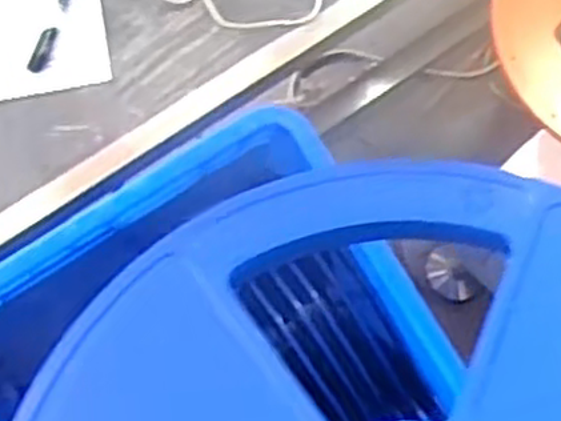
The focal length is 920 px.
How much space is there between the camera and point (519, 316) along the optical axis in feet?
1.220

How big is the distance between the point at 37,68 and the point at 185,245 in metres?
0.519

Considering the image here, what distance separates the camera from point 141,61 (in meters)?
0.864

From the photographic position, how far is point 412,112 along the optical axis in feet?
4.411

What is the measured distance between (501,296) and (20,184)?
570 mm

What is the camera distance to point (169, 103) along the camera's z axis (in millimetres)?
854

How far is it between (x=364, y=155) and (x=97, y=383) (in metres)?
0.996

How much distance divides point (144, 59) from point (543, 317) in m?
0.579

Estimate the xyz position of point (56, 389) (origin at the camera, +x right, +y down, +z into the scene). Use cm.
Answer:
(-9.2, 7.3, 38.4)

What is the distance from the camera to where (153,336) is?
38.8cm

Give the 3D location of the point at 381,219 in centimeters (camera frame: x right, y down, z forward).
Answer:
(4.4, 0.4, 39.3)

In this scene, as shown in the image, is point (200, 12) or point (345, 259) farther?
point (200, 12)

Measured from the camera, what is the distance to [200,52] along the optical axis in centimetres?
86.6

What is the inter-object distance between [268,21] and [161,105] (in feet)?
0.431

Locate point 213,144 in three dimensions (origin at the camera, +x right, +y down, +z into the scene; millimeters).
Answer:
(-57, -57, 785)

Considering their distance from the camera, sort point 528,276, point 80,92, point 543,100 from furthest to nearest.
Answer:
point 80,92 → point 543,100 → point 528,276

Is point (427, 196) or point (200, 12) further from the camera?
point (200, 12)

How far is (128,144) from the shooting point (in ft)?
2.758

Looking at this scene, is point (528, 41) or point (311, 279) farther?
point (528, 41)

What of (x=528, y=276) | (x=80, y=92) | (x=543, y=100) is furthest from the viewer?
(x=80, y=92)

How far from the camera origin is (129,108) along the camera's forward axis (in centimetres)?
85.3

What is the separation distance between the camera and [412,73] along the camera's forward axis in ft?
4.373

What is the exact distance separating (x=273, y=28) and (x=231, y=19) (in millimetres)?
42
